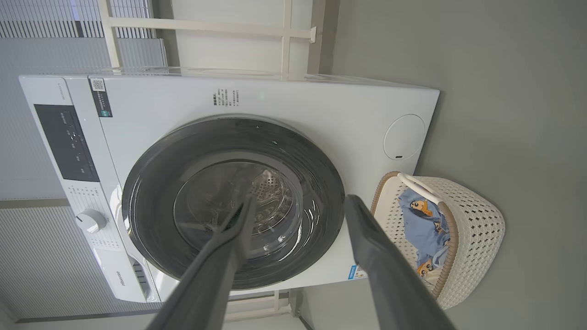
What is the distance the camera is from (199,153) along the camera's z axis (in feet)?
1.34

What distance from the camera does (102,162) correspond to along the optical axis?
16.58 inches

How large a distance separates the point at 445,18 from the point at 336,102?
325 mm

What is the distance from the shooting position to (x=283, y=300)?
2035 millimetres

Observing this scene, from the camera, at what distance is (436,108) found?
0.52 meters

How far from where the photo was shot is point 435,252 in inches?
15.83

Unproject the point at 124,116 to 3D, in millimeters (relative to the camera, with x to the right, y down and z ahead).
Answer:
(-292, -82, 393)

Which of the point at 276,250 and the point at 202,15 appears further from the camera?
the point at 202,15

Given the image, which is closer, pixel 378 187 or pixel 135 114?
pixel 135 114

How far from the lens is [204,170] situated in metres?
0.47

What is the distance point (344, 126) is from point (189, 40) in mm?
995

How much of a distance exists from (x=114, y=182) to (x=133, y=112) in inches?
6.06

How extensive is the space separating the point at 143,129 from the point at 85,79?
11.4cm

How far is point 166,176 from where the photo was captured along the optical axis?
42.5 centimetres

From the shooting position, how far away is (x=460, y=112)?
0.46 m

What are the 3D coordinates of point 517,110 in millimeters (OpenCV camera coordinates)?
(368, -86, 358)

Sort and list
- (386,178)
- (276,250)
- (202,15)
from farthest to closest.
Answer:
(202,15)
(276,250)
(386,178)

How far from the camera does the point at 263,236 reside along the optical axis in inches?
23.85

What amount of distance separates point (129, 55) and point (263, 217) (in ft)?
3.52

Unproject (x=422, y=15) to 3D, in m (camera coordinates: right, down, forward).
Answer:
(0.326, -0.370, 0.557)

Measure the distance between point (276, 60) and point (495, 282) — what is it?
117.9 cm

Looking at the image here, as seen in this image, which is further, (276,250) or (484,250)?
(276,250)

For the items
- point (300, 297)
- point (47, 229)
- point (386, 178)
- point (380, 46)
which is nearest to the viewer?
point (386, 178)
